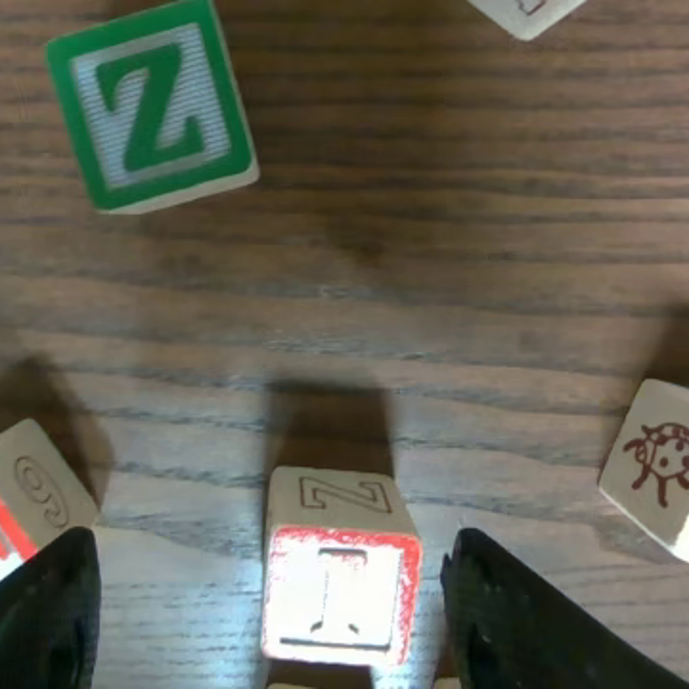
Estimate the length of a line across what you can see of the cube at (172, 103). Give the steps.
True span ≈ 2.9 cm
Endpoints: (70, 133), (236, 86)
Span in the image = √((236 − 70)² + (133 − 86)²) = 173 px
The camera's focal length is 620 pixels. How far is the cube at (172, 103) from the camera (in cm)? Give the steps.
Depth = focal length × true span / span in the image = 620 × 2.9 / 173 = 10.4 cm
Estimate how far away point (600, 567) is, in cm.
15.3
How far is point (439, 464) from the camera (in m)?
0.15
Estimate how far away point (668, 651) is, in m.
0.16
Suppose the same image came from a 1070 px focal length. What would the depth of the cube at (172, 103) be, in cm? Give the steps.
Depth = focal length × true span / span in the image = 1070 × 2.9 / 173 = 17.9 cm
